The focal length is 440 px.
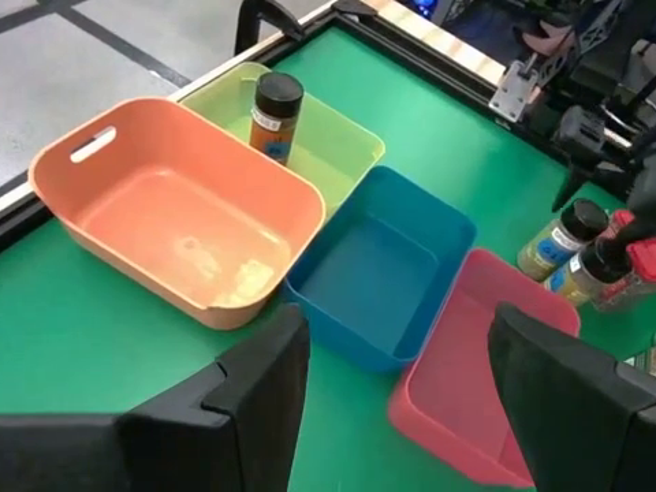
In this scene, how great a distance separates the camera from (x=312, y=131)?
1.701 ft

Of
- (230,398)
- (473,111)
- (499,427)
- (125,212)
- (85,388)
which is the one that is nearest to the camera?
(230,398)

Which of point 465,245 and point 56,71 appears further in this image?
point 56,71

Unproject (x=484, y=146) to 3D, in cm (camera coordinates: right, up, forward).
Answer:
(23.2, 14.7, 64.3)

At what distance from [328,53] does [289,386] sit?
2.181 ft

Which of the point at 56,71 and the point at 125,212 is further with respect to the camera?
the point at 56,71

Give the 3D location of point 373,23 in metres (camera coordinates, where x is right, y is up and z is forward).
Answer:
(0.077, 0.370, 0.734)

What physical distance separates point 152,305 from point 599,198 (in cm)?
63.4

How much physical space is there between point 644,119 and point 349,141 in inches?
112.55

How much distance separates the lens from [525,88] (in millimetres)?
727

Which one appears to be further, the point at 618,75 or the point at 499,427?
the point at 618,75

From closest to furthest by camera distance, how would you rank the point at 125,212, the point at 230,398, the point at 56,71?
the point at 230,398, the point at 125,212, the point at 56,71

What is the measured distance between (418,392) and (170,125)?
341mm

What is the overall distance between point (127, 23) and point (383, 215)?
1930mm

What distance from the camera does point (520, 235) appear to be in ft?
1.823

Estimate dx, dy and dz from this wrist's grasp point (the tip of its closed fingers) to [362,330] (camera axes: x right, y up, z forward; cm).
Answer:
(1.6, -6.0, 31.2)

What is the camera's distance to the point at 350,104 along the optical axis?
2.018ft

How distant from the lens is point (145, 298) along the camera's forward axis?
388mm

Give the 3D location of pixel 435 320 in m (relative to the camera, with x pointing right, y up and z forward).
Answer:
(0.091, -0.063, 0.370)

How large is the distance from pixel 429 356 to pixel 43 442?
41.1cm

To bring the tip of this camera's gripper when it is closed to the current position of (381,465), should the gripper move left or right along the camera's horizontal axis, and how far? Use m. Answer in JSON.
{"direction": "right", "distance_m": 0.027}

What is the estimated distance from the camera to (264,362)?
0.074 m

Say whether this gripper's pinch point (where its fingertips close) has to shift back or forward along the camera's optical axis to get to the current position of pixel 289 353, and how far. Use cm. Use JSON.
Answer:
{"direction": "back", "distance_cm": 2.6}

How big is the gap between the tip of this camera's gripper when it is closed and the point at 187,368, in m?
0.297

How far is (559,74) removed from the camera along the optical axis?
59.7cm

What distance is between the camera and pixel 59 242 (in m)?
0.398

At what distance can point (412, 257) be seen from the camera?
48.4 centimetres
